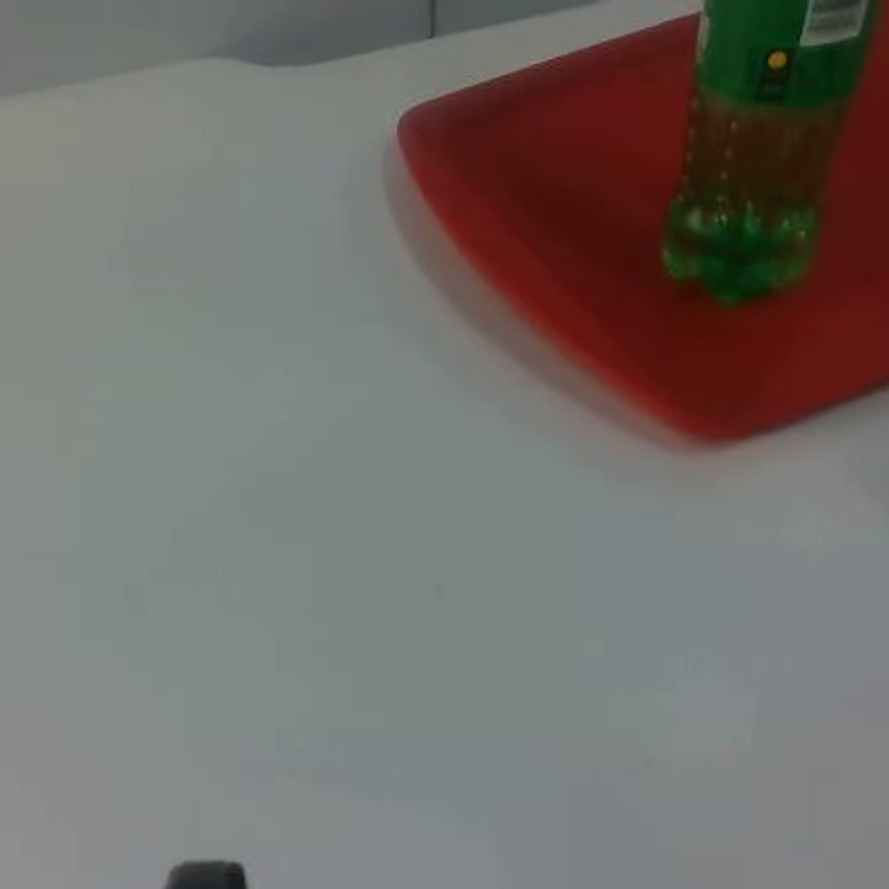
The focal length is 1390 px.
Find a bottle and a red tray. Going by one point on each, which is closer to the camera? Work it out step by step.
Bottle: pixel (780, 62), depth ≈ 49.5 cm
Red tray: pixel (545, 165), depth ≈ 65.4 cm
Depths: 49.5 < 65.4
Closer to the camera: bottle
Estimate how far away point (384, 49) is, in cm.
74.2
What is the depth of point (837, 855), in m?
0.426
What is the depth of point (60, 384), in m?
0.582
